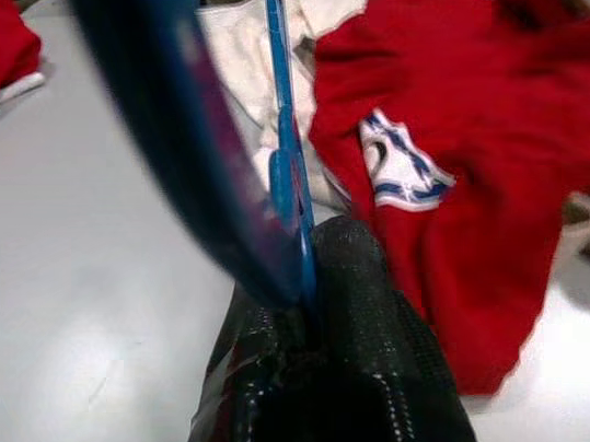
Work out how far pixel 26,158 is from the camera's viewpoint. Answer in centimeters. 28.9 centimeters
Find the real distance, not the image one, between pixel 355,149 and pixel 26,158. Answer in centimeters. 21.6 centimeters
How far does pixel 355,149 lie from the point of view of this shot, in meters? 0.271 meters
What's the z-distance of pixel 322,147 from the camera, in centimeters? 27.5 centimeters
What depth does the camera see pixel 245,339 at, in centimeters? 6.2 centimeters
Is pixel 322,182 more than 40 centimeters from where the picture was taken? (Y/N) N
